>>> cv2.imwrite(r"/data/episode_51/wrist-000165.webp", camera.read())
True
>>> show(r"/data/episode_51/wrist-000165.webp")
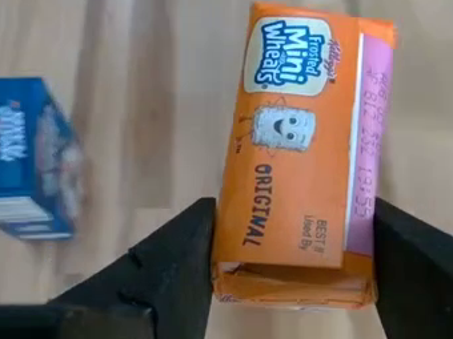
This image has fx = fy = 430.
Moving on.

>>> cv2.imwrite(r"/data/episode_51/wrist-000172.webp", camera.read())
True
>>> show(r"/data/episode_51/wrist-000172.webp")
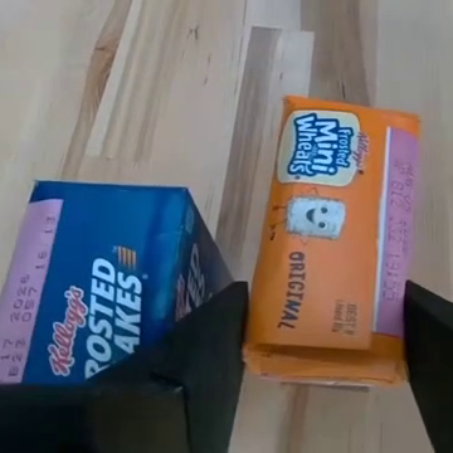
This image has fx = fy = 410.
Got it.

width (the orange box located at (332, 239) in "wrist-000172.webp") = 36mm
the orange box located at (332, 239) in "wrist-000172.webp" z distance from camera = 96mm
